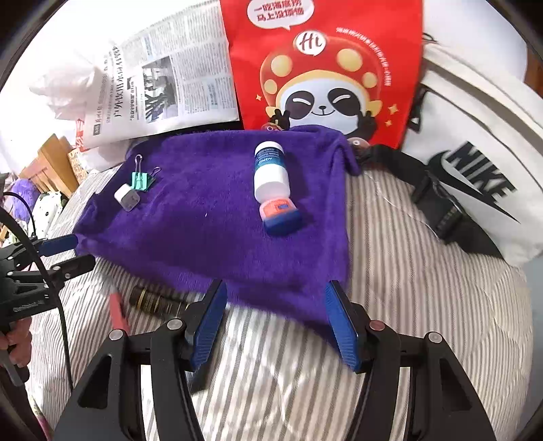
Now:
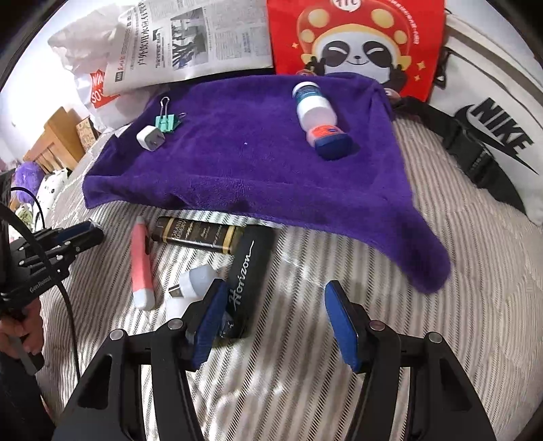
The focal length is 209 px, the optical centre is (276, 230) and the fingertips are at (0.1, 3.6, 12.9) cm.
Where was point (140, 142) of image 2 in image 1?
[118, 200]
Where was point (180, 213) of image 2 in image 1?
[150, 285]
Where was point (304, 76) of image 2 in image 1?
[269, 131]
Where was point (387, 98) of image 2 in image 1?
[353, 152]
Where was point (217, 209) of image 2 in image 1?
[178, 286]
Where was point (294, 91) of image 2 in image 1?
[255, 152]
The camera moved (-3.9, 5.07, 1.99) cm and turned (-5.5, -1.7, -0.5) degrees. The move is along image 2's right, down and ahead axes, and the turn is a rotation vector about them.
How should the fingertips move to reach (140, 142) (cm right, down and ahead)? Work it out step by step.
In image 1: (118, 200)
Lens distortion: too large to triangulate
Depth by eye ≈ 21.5 cm
Right of the camera ≈ -17.8 cm
Down from the camera ≈ -11.6 cm
Offset = (right, down, depth) - fingertips = (-17.8, -11.6, 21.5) - (0.1, 3.6, 12.9) = (-17.9, -15.2, 8.6) cm
Between the fingers? no
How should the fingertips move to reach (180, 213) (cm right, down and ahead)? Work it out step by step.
In image 1: (150, 285)
Lens distortion: too large to triangulate
Depth by eye ≈ 16.9 cm
Right of the camera ≈ -8.3 cm
Down from the camera ≈ -1.4 cm
Offset = (right, down, depth) - fingertips = (-8.3, -1.4, 16.9) - (0.1, 3.6, 12.9) = (-8.4, -5.0, 4.0) cm
Between the fingers? no
